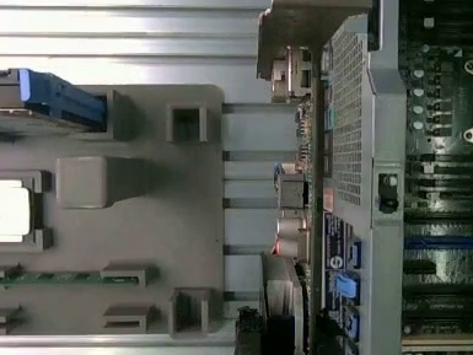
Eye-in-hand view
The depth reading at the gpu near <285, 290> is 141 mm.
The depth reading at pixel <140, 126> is 405 mm.
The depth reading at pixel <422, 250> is 387 mm.
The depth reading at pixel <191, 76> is 409 mm.
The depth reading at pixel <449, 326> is 388 mm.
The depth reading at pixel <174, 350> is 415 mm.
